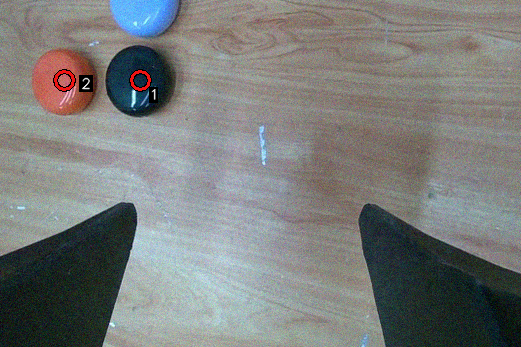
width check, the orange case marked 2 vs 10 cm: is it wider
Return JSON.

{"value": false}

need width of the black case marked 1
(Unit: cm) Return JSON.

{"value_cm": 4.7}

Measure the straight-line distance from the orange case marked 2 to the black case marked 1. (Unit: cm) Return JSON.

{"value_cm": 6.4}

